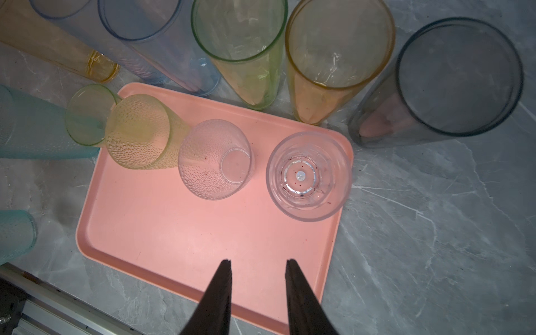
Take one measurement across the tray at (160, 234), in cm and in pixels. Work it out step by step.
Real size ≈ 38.5 cm
Opposite edges: (92, 175), (334, 239)
Apparent size = √((334 − 92)² + (239 − 175)²) = 250 px
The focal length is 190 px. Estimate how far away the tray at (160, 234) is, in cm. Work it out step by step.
Depth = focal length × real size / apparent size = 190 × 38.5 / 250 = 29.3 cm
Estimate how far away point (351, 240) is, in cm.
26.4
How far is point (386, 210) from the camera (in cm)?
26.2
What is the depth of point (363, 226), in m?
0.264
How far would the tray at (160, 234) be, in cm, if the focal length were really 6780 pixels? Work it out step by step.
Depth = focal length × real size / apparent size = 6780 × 38.5 / 250 = 1044.1 cm
